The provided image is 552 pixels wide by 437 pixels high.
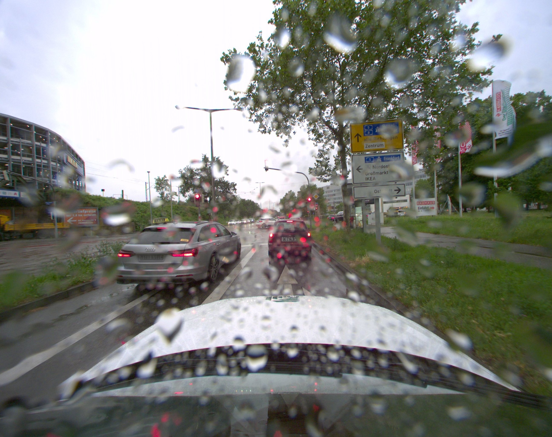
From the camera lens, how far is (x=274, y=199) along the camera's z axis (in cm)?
749

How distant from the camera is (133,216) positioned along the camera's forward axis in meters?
35.9

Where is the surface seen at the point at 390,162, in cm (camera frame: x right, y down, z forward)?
(420, -204, 785)

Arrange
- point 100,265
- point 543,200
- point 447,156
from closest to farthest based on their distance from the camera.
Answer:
point 100,265, point 447,156, point 543,200

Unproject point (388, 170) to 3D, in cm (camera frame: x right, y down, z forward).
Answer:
(415, -177, 787)

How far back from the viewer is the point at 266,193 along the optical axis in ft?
24.4

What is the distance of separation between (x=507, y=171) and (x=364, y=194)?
635 cm

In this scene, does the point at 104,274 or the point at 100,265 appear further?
the point at 100,265

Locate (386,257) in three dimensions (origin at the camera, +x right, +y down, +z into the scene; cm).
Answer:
(313, 117, 604)

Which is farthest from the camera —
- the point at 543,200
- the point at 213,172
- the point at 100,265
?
the point at 213,172

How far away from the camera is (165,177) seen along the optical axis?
47852 millimetres

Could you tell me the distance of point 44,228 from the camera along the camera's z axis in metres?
24.3

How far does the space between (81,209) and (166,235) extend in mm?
37874

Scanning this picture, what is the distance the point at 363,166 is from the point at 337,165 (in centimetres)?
98

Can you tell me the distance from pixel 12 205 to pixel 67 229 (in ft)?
31.4

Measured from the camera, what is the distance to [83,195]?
3182 cm

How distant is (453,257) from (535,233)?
8.60 m

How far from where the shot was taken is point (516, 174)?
8.40 metres

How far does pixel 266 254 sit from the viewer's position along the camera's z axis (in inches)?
292

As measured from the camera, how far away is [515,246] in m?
7.76

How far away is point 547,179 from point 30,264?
20.7 metres

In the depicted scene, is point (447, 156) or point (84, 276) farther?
point (447, 156)

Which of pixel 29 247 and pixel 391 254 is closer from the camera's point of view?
pixel 391 254
